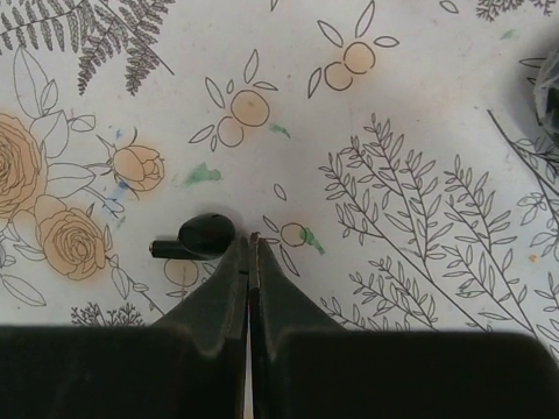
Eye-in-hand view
From the lens, the spot at (528, 206) is about 0.14 m away.
The Euclidean distance from the spot at (311, 411) to the spot at (528, 206) measures 0.13 m.
The distance from the camera to the spot at (311, 411) is 0.03 m.
The Euclidean distance from the spot at (127, 148) to the spot at (354, 207) measures 0.08 m.
Measured from the camera, the farther of the spot at (369, 63) and the spot at (9, 176) is the spot at (9, 176).
The depth of the spot at (127, 148) is 0.15 m.
The camera sees the spot at (268, 240) at a depth of 0.15 m.
